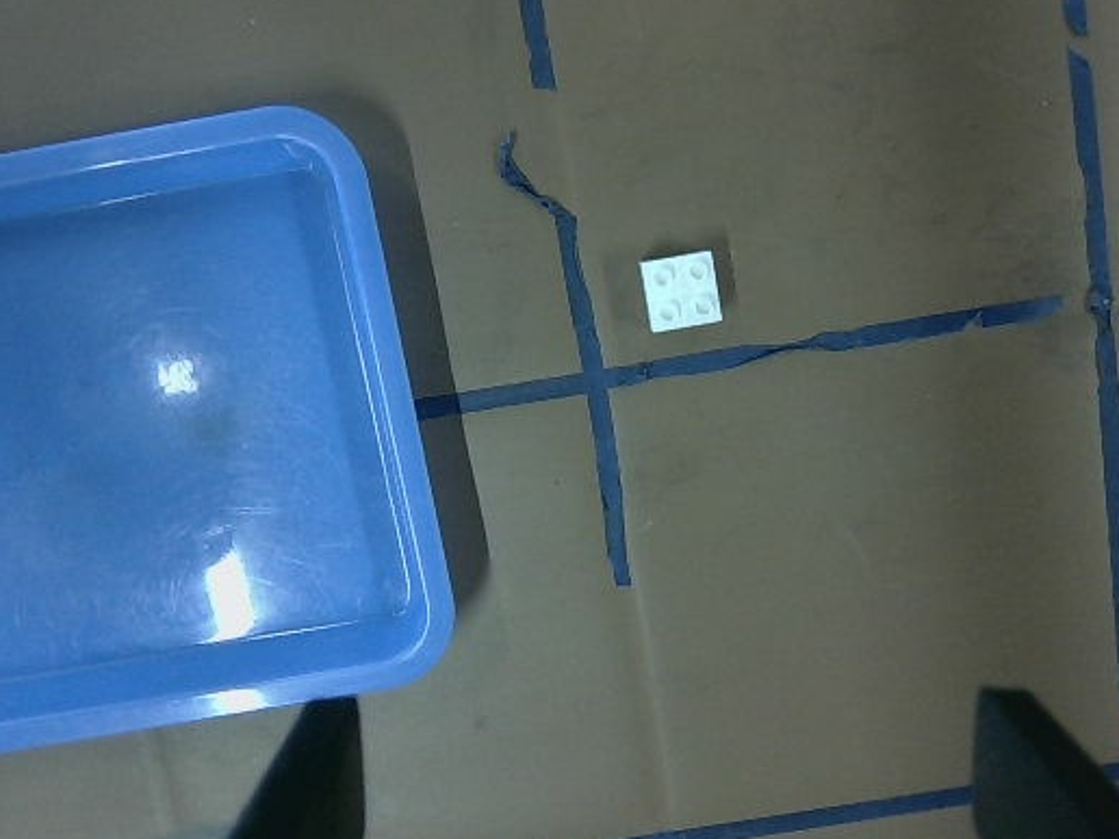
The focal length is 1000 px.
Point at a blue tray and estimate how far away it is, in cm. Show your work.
Position in the image: (161, 508)
Edge pixels: (83, 142), (177, 720)
Size in the image = sqrt((177 - 83)^2 + (720 - 142)^2) = 586 px
Physical size ≈ 26.4 cm
Distance = focal length * physical size / size in the image = 1000 * 26.4 / 586 = 45.1 cm
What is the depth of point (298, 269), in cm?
46.3
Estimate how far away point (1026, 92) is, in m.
0.456
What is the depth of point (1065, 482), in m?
0.484
